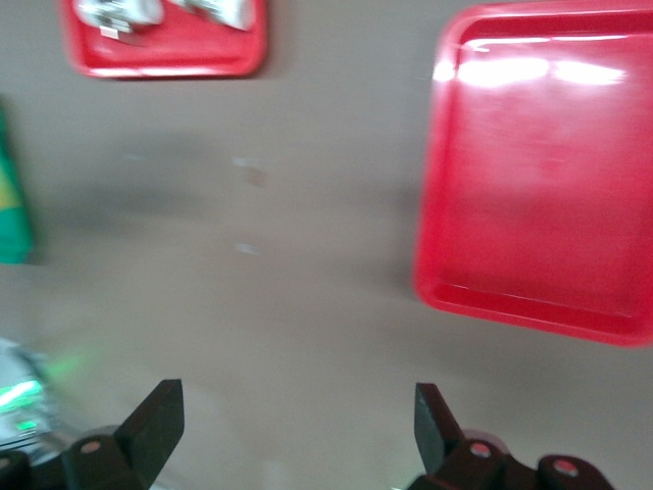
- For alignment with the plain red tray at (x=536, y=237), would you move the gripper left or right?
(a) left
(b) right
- (b)
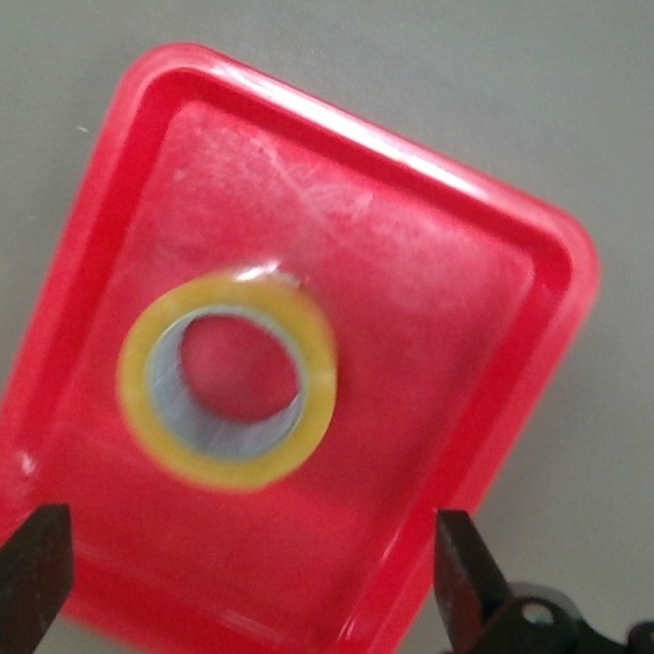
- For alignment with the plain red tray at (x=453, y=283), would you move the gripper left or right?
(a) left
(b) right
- (b)
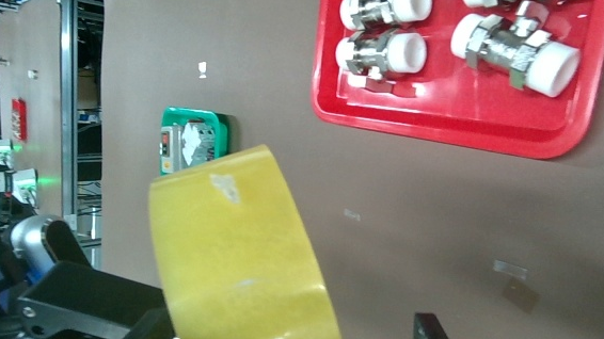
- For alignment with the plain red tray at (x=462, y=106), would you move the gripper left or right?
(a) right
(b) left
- (a)
